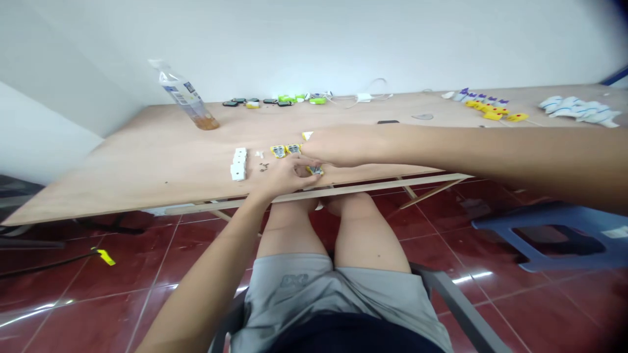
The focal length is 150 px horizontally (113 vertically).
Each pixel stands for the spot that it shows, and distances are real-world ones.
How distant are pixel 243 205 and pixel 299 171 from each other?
0.471ft

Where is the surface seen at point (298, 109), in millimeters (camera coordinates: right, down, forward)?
(-88, -334, 601)

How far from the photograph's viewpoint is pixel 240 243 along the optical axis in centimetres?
25.3

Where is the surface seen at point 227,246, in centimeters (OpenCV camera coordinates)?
(-14.8, 15.1, 24.3)

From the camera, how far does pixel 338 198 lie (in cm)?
66.9

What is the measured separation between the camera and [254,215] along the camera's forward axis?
26.3 centimetres

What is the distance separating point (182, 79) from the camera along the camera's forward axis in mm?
365

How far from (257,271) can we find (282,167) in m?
0.360

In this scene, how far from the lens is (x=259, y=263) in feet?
1.325

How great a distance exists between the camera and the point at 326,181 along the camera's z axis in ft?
1.179

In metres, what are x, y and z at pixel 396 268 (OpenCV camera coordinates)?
(0.185, 0.306, 0.376)

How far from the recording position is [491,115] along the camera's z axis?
1.884 ft

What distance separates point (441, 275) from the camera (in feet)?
1.170

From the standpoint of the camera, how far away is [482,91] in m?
0.669
